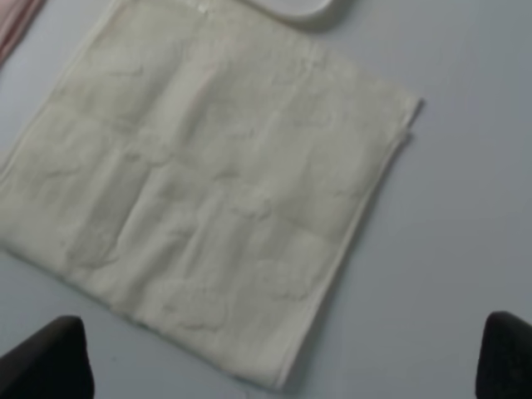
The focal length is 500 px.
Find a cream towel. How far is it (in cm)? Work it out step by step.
Position in the image: (209, 200)
Edge pixels: (53, 90), (348, 247)
Size in the image = √((348 - 53)² + (247 - 90)²) = 334 px
Physical size ≈ 25.4 cm
Distance from the camera = focal length · physical size / size in the image = 500 · 25.4 / 334 = 38.0 cm
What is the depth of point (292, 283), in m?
0.377
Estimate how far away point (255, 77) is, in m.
0.402
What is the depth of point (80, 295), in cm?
36.7
